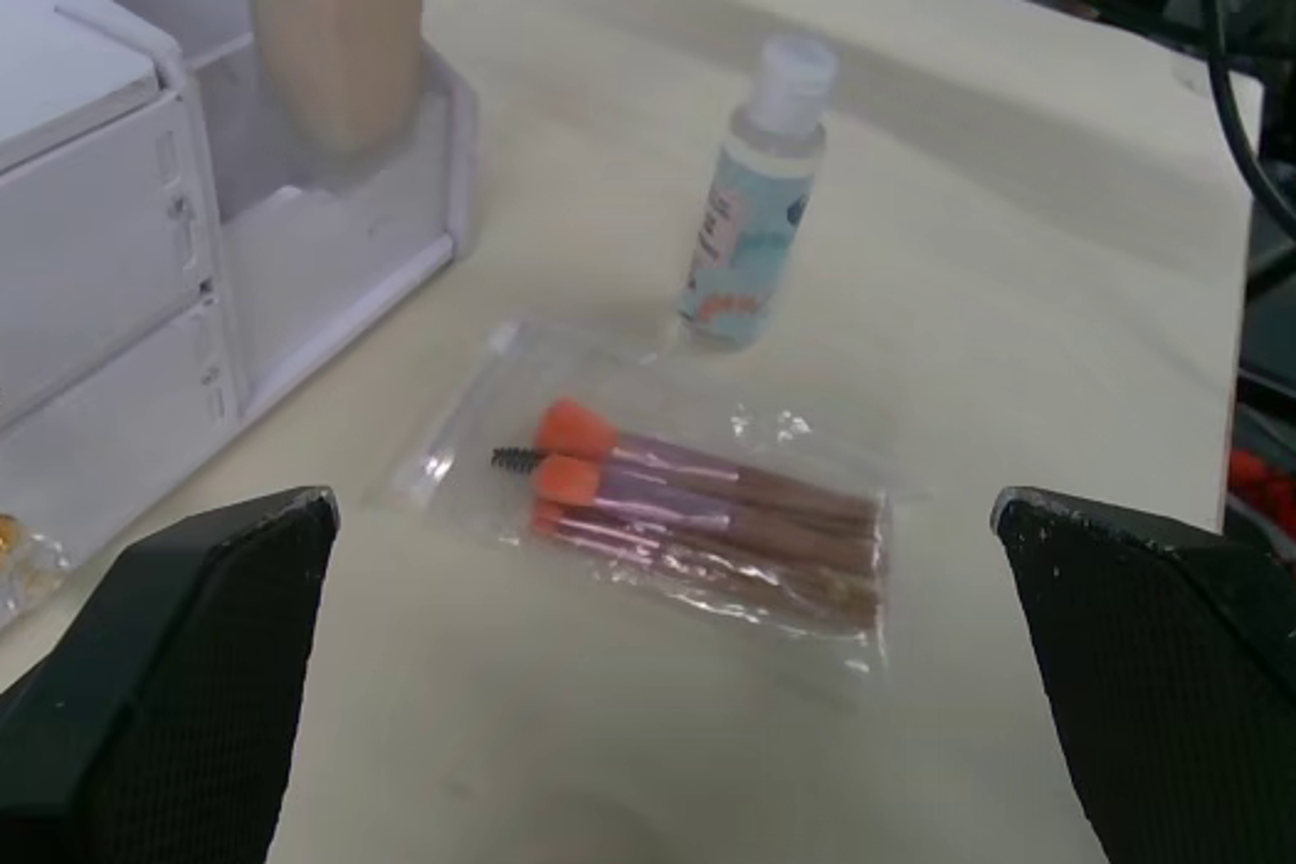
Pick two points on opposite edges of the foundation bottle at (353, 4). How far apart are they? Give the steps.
True span ~ 4.8 cm
Edges: (250, 4), (420, 4)
Apparent span = 420 - 250 = 170 px
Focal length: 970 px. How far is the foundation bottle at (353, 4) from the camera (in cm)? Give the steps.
Distance from the camera = focal length * true span / apparent span = 970 * 4.8 / 170 = 27.4 cm
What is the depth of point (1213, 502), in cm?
33.5
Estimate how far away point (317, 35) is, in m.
0.268
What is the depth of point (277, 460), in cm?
29.6
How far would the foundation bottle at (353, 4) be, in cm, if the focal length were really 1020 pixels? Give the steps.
Distance from the camera = focal length * true span / apparent span = 1020 * 4.8 / 170 = 28.8 cm
